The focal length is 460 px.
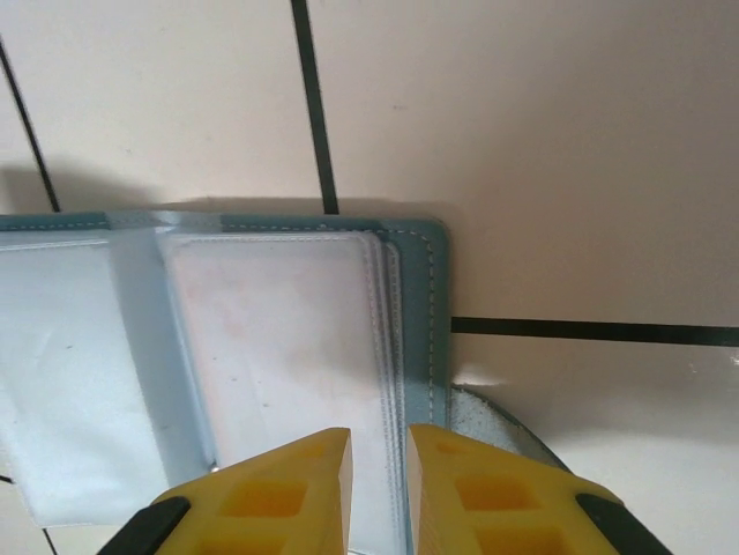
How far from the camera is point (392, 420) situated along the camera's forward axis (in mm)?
116

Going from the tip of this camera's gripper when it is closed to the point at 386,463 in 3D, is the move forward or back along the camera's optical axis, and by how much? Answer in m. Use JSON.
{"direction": "forward", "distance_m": 0.026}

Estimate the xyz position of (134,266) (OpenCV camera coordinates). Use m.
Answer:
(-0.064, -0.004, 0.123)

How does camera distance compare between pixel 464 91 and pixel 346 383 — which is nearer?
pixel 464 91

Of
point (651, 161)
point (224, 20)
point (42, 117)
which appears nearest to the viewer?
point (651, 161)

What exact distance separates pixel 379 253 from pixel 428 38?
0.04 meters

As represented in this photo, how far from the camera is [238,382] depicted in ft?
0.41

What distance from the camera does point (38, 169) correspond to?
143 mm

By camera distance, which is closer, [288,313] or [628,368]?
[628,368]

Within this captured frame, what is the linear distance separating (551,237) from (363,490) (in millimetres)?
83

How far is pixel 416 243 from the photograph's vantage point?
98mm

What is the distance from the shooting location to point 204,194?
0.12 metres

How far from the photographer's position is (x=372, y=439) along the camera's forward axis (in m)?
0.12

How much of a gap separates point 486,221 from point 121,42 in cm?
10.1

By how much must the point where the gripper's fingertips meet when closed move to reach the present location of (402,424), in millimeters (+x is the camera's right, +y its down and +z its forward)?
(6, 2, 22)

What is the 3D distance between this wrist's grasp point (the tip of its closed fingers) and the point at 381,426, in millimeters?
23

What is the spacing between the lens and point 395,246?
0.10m

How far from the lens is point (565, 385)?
0.10m

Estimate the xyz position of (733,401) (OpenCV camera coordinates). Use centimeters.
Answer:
(7.0, 2.3, 8.6)

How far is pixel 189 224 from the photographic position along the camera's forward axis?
0.397 ft

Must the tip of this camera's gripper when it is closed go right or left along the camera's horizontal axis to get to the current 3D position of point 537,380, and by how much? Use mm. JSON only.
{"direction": "right", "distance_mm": 35}

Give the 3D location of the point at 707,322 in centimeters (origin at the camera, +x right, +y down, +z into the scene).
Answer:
(6.3, 0.7, 8.3)

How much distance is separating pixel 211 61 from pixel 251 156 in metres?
0.02

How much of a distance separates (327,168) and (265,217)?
0.02 metres

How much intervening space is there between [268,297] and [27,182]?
0.326ft

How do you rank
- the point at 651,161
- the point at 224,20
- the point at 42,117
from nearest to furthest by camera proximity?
the point at 651,161 → the point at 224,20 → the point at 42,117

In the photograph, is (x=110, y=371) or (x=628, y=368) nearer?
(x=628, y=368)
